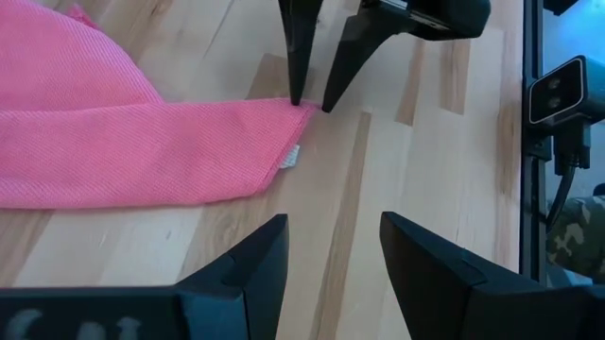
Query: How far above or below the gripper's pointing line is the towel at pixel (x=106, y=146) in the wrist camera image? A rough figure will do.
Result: up: 5 millimetres
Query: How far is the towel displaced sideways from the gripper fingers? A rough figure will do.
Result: left: 139 millimetres
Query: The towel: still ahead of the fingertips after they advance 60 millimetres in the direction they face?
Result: yes
